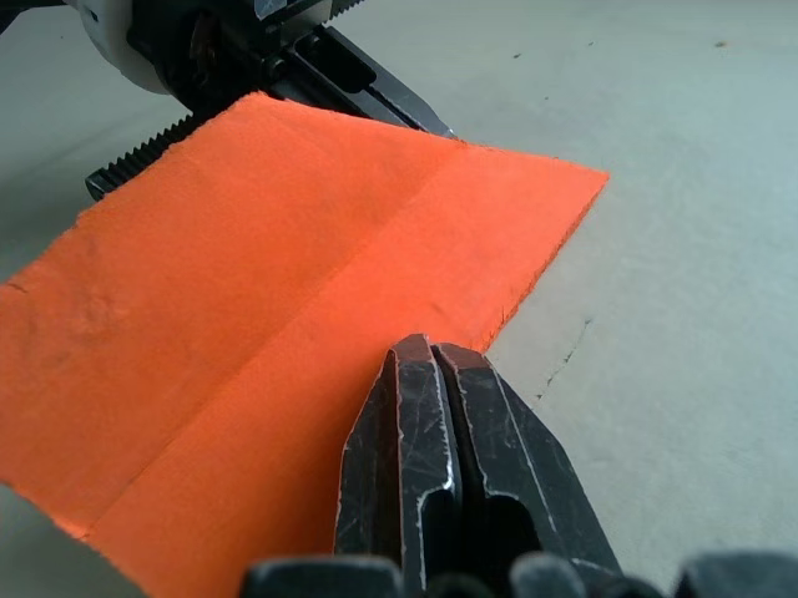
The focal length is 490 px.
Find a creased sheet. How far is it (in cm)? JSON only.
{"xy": [287, 273], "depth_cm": 12.4}
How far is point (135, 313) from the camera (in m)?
0.108
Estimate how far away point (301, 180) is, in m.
0.127
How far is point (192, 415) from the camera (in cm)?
10.0
